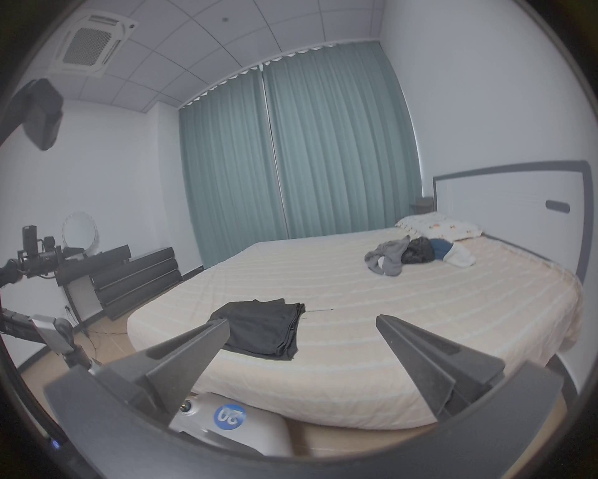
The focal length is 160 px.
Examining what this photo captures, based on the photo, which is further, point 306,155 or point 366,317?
point 306,155

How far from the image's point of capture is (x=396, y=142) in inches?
58.76

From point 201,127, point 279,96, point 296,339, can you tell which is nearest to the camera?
point 296,339

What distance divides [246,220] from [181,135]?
6.475 ft

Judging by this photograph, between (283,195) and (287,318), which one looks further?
(283,195)

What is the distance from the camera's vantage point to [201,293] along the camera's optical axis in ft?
2.358

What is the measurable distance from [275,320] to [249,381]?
7.80 inches

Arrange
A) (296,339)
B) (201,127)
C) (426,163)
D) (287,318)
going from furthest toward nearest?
1. (201,127)
2. (426,163)
3. (287,318)
4. (296,339)

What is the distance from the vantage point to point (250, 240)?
2.197 meters

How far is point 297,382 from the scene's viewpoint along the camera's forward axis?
27.8 centimetres

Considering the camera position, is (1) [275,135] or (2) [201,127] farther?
(2) [201,127]

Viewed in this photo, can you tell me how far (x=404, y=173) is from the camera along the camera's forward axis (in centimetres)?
157.1

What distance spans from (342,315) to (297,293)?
0.220 metres

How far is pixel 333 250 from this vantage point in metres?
1.110

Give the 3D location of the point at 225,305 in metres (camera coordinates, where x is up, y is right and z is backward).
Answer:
(-0.257, -0.292, -0.579)

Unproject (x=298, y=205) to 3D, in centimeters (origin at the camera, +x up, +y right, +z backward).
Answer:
(41.9, -0.1, -193.5)

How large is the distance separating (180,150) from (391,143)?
10.219 feet

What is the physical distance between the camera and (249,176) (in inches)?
77.63

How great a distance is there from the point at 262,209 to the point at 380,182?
147.0cm

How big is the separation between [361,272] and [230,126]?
238.8cm

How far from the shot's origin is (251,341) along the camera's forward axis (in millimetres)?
392

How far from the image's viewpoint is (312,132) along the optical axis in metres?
1.671

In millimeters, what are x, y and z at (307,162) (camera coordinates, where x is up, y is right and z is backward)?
(908, 104, -1776)
